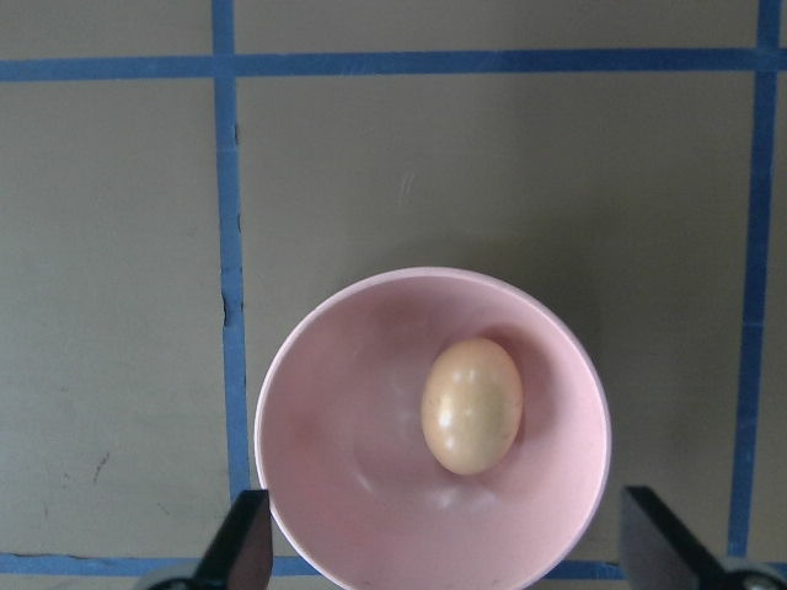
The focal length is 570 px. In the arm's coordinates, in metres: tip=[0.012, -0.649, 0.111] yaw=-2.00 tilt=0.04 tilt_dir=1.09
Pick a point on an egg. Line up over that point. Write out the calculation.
Egg: at (474, 398)
Going straight down, the gripper lands at: (434, 419)
Error right in the picture ~ 0.016 m
Error up in the picture ~ 0.009 m
Picture right, in the arm's axes = (cos(yaw), sin(yaw)) = (cos(-2.00), sin(-2.00)) = (-0.416, -0.909)
Picture up, in the arm's axes = (-sin(yaw), cos(yaw)) = (0.909, -0.416)
Move = error right * picture right + error up * picture up = 0.016 * (-0.416, -0.909) + 0.009 * (0.909, -0.416) = (0.002, -0.018) m
New position = tip + move = (0.012, -0.649) + (0.002, -0.018) = (0.014, -0.667) m
Distance to move = sqrt(0.002**2 + (-0.018)**2) = 0.018 m
Lined up before the move (within 0.02 m)? 0.018 < 0.02, so yes
